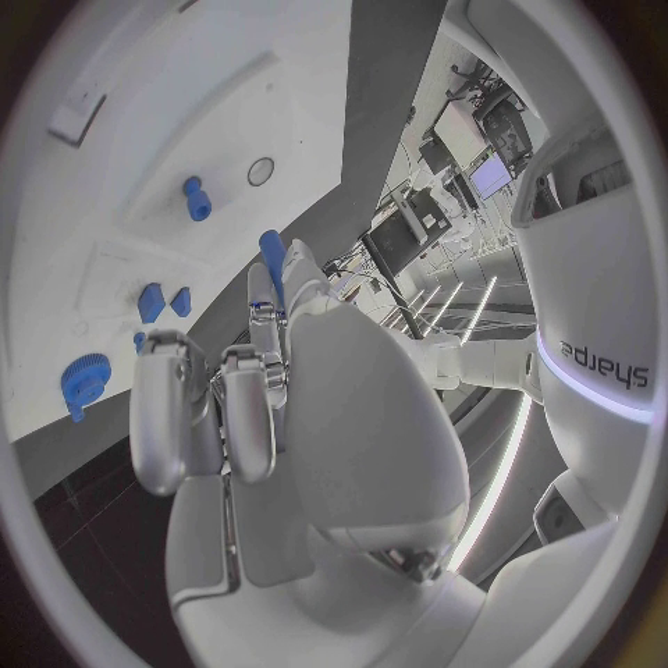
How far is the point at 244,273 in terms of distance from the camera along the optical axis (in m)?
0.244

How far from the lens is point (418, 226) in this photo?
106.8 centimetres

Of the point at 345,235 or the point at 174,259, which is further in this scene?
the point at 345,235

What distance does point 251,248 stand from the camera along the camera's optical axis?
201 mm

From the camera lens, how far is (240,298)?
307 millimetres

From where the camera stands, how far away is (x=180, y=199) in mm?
84

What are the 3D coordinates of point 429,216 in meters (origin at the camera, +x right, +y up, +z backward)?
(0.738, 0.682, -1.144)

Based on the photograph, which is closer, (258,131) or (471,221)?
(258,131)

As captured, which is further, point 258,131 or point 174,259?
point 174,259

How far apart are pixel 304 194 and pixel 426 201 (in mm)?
1433

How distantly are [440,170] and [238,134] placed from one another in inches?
105.39

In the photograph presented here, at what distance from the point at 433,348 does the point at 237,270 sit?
0.429 m

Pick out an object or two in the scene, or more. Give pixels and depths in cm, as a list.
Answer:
- blue peg (196, 199): 8.0 cm

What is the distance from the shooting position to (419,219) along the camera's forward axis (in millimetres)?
1143

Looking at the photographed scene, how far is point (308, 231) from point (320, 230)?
3.9 centimetres

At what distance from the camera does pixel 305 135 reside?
0.114m

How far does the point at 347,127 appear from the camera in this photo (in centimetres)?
13.5

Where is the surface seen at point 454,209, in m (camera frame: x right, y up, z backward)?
(2.033, 1.598, -2.351)
